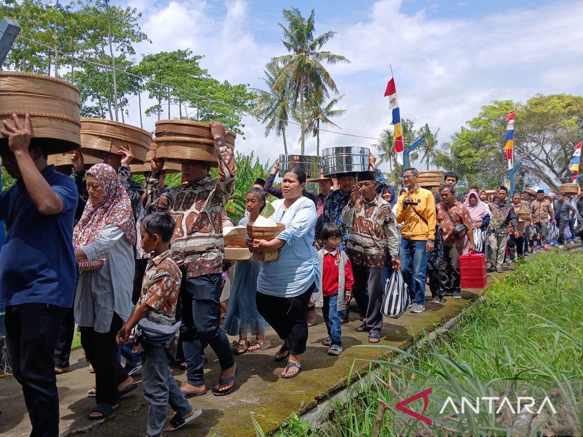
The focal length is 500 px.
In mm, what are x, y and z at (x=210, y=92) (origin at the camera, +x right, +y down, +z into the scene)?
(-4531, -7057, 27899)

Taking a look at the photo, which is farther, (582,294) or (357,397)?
(582,294)

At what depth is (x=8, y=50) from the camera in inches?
157

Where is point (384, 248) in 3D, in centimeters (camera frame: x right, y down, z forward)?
(105, 34, 564)

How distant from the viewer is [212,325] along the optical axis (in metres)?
3.75

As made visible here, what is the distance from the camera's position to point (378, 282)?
546 cm

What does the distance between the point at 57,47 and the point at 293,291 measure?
79.3 feet

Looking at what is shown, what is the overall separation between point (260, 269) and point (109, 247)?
167 cm

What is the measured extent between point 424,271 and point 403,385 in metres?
4.06

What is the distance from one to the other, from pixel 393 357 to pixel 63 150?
10.9 ft

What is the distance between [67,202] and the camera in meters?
2.78

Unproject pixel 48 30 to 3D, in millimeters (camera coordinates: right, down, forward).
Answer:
(-11248, -8728, 23075)

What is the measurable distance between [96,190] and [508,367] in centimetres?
308

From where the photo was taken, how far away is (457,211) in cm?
825

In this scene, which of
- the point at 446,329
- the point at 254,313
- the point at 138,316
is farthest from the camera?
the point at 446,329

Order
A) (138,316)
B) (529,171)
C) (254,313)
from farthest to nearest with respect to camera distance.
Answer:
(529,171) → (254,313) → (138,316)

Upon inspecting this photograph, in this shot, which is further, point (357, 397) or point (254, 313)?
point (254, 313)

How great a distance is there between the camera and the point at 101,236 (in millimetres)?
3502

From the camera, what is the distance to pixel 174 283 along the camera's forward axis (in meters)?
3.23

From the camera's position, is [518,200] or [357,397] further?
[518,200]

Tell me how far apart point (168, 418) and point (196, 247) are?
1233mm

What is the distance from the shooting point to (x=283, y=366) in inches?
182

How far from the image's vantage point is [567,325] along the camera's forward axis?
201 inches
